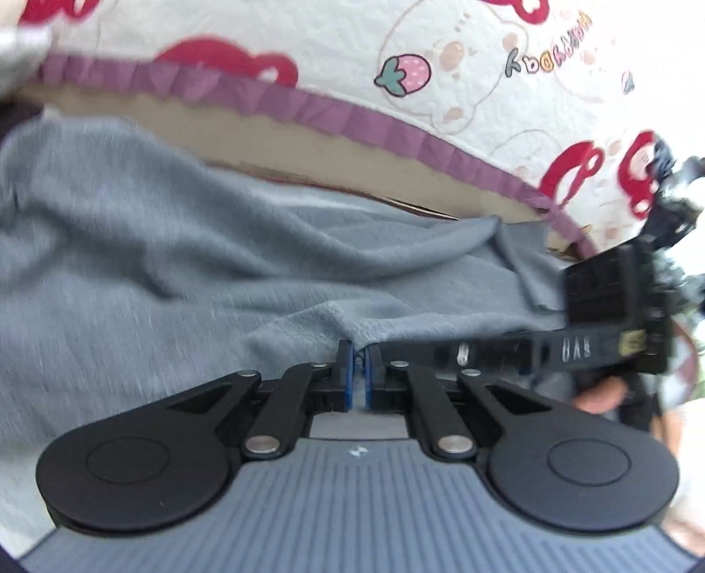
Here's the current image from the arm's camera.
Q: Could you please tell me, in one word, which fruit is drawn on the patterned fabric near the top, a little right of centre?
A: Strawberry
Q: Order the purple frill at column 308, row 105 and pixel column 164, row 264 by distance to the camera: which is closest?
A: Pixel column 164, row 264 is closer to the camera.
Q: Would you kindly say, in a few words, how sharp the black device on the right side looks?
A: Blurry and out of focus
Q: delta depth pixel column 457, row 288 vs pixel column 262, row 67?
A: About 0.095 m.
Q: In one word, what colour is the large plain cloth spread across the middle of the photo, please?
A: Grey
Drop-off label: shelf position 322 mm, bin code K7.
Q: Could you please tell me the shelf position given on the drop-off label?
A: The shelf position is 322 mm.
